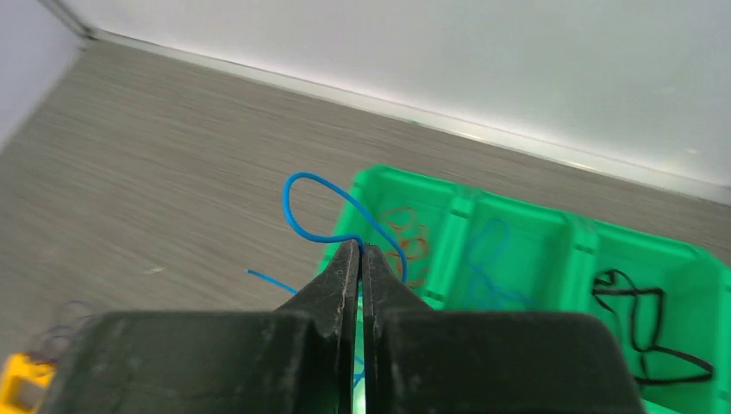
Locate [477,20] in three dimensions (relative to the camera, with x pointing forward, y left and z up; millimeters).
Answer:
(379, -113, 192)

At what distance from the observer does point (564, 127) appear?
1.522 ft

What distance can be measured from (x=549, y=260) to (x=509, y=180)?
0.367ft

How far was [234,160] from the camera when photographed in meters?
0.559

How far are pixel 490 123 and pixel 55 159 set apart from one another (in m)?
0.702

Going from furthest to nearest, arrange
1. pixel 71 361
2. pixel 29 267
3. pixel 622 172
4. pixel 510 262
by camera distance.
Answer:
1. pixel 29 267
2. pixel 622 172
3. pixel 510 262
4. pixel 71 361

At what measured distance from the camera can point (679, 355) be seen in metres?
0.309

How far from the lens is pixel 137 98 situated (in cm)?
64.4

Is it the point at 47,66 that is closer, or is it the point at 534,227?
the point at 534,227

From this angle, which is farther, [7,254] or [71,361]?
[7,254]

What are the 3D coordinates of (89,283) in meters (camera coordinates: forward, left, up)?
(0.520, 0.393, -0.106)

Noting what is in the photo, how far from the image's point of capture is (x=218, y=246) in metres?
0.509

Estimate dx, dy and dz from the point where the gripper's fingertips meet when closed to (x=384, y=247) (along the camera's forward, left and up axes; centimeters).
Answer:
(31.6, -2.5, -3.1)

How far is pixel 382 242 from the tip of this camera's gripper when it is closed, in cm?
32.1

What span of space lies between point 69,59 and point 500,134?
811 millimetres

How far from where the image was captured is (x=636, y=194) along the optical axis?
0.445 meters

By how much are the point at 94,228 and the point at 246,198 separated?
242 mm

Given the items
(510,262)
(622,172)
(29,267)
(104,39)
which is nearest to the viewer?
(510,262)

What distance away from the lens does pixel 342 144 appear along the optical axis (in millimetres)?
539

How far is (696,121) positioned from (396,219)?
33.4cm

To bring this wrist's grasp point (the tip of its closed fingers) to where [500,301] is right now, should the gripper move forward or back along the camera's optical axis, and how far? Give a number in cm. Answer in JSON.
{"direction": "forward", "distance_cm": 27.0}

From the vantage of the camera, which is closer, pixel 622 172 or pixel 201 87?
pixel 622 172

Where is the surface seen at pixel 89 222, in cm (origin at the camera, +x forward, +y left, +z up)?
(56.0, 42.2, -2.2)

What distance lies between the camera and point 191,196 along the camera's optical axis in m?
0.548

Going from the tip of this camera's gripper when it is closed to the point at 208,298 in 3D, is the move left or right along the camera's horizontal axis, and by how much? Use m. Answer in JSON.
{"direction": "left", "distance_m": 0.204}

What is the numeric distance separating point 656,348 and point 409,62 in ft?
1.350

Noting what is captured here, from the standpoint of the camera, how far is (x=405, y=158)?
513 mm
